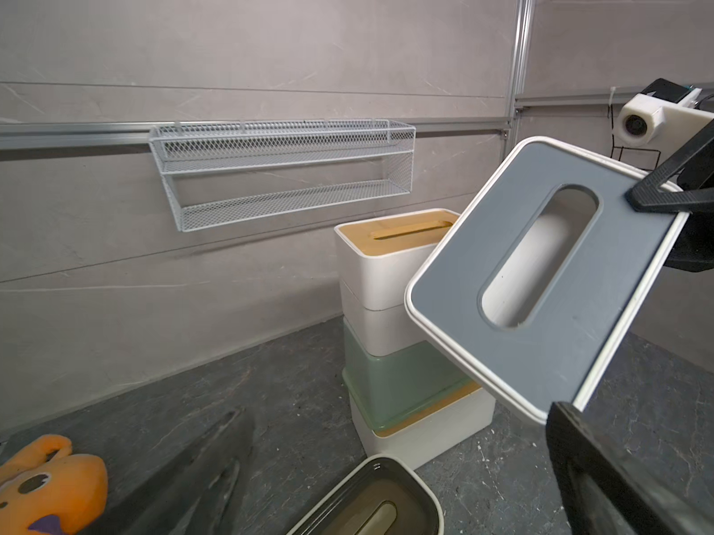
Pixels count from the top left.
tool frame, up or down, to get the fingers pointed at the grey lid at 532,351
down

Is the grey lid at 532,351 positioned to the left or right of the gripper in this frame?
right

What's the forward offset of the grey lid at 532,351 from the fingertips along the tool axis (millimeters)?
67

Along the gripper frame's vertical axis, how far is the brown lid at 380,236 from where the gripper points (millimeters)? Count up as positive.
-49

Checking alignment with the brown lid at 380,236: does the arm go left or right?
left

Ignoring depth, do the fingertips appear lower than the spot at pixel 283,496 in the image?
no

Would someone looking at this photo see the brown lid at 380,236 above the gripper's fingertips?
yes

